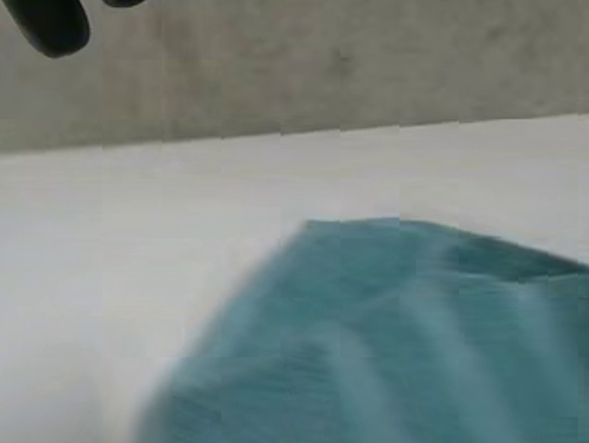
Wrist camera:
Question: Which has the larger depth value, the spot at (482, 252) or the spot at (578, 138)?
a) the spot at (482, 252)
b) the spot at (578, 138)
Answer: b

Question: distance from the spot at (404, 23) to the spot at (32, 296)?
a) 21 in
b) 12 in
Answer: a

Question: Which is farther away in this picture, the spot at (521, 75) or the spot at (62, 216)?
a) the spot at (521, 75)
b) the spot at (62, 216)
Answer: a

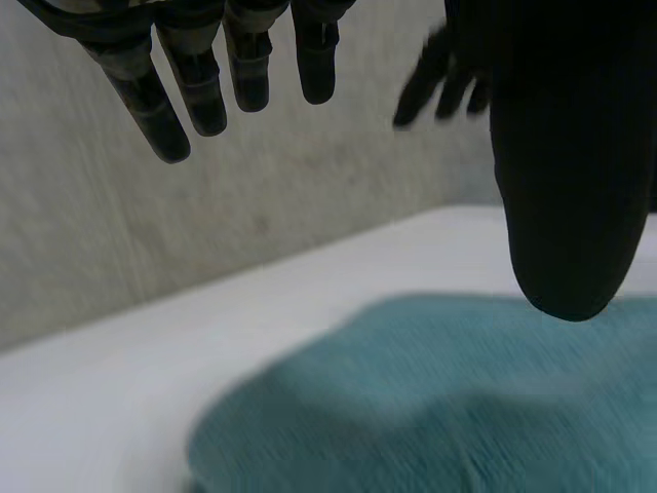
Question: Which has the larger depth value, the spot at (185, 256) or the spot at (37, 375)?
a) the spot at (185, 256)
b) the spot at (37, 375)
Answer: a

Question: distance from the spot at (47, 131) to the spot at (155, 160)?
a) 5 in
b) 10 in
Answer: a

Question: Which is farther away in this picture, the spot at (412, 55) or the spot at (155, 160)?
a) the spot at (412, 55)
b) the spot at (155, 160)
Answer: a

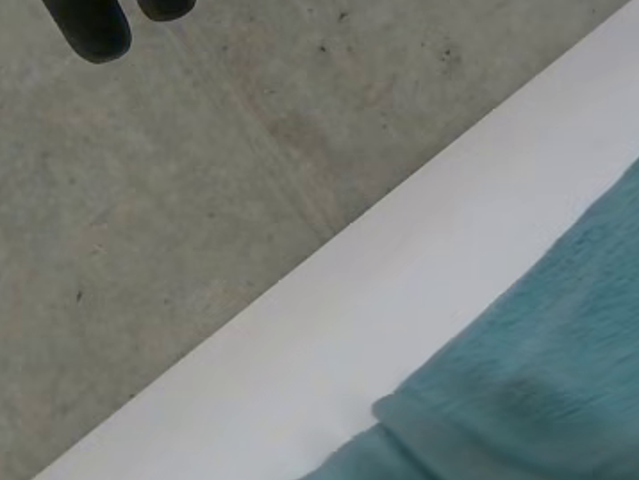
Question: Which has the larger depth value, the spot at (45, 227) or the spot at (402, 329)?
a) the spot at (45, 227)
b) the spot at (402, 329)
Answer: a

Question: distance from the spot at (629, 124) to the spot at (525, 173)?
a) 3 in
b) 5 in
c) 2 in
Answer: a

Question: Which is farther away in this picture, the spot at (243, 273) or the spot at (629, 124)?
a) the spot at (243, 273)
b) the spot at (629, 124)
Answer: a

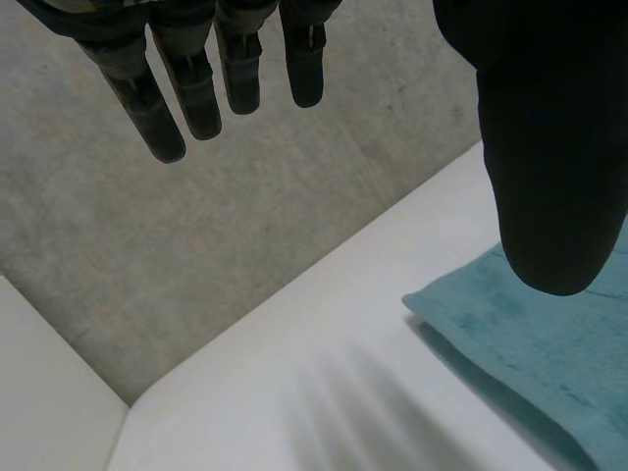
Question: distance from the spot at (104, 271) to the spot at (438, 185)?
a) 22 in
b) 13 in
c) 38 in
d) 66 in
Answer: a

